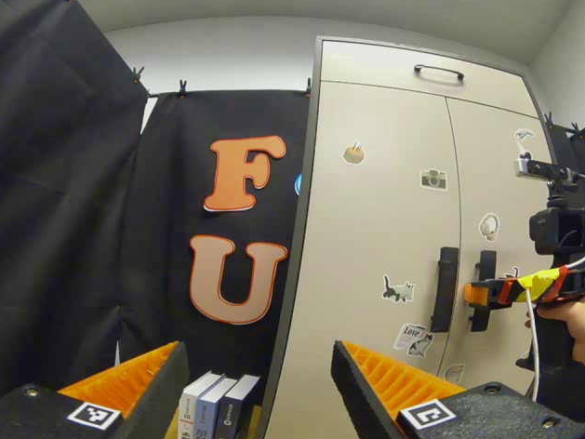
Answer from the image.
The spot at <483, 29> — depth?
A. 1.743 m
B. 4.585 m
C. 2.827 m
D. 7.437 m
A.
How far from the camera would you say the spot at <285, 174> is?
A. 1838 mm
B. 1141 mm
B.
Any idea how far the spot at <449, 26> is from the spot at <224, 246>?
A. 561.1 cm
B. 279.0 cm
B.
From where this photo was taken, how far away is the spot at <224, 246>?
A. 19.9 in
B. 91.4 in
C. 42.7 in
C.
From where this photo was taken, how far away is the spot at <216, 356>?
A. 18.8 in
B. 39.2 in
B.
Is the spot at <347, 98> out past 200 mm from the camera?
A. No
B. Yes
B.
